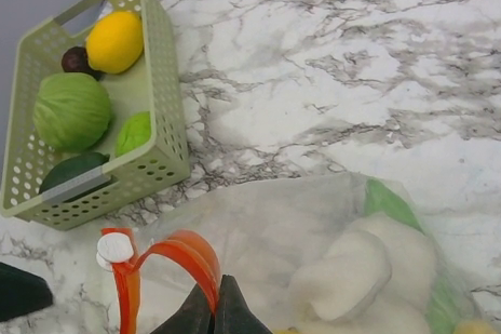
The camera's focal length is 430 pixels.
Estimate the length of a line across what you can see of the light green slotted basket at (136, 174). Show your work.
Physical size ≈ 21.4 cm
Edge pixels: (10, 110), (178, 88)
Apparent size = √((178 - 10)² + (110 - 88)²) = 169 px
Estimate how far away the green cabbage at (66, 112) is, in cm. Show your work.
Physical size ≈ 8.8 cm
Edge pixels: (34, 112), (111, 112)
Apparent size = 111 - 34 = 77 px
Distance = focal length × physical size / apparent size = 430 × 8.8 / 77 = 49.1 cm
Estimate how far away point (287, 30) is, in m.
0.485
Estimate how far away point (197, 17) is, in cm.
56.6
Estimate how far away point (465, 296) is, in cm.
31.1
